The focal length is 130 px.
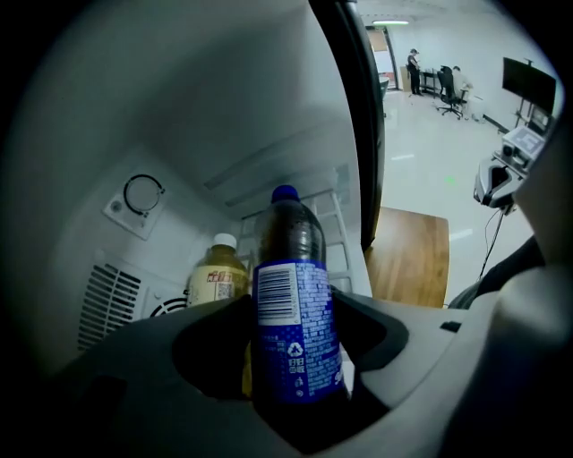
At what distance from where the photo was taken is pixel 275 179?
16.3 cm

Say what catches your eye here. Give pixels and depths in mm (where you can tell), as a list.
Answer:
- open fridge [345,134]
- dark drink bottle [291,321]: 58 mm
- yellow tea bottle [218,277]

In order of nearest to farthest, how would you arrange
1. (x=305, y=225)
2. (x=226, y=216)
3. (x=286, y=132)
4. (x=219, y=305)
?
1. (x=219, y=305)
2. (x=305, y=225)
3. (x=286, y=132)
4. (x=226, y=216)

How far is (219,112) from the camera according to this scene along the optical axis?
9.5 cm

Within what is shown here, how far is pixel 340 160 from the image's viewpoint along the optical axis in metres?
0.140

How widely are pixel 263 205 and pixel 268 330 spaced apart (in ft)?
0.549

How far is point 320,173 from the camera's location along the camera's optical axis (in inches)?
6.17

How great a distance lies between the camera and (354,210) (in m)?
0.216

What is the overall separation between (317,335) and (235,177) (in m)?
0.176

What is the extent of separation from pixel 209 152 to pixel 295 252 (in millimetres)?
146

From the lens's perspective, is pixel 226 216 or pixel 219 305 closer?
pixel 219 305

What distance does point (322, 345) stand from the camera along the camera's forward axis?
0.055 meters

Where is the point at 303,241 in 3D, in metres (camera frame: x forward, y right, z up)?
(0.078, 0.009, -0.008)

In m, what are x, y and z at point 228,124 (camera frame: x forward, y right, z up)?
(0.107, -0.058, 0.101)

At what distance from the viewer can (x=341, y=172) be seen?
0.502ft

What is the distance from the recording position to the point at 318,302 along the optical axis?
64mm

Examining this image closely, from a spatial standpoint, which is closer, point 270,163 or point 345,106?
point 345,106

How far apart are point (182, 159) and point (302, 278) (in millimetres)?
187
